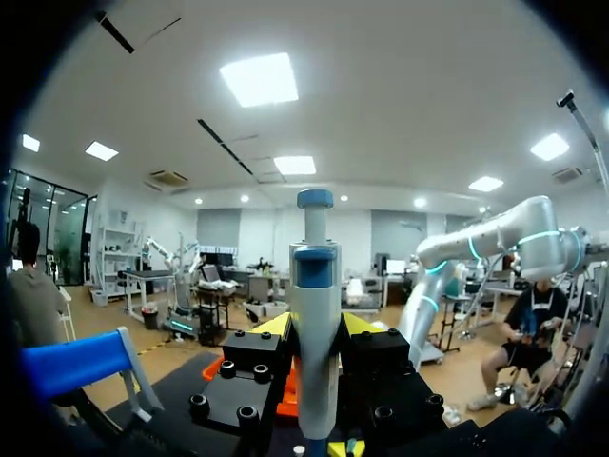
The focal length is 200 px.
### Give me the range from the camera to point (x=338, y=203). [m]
4.879 metres

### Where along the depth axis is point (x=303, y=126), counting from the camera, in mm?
2091 millimetres

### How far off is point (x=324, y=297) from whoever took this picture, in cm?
8.6 centimetres

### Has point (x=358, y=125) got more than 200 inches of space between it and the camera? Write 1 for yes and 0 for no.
0

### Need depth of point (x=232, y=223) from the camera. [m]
5.473 metres

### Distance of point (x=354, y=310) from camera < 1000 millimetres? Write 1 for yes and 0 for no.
0

